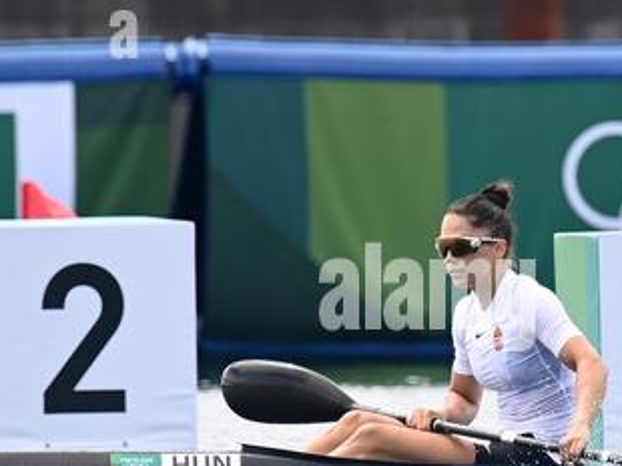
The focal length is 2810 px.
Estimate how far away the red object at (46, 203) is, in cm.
1424.2
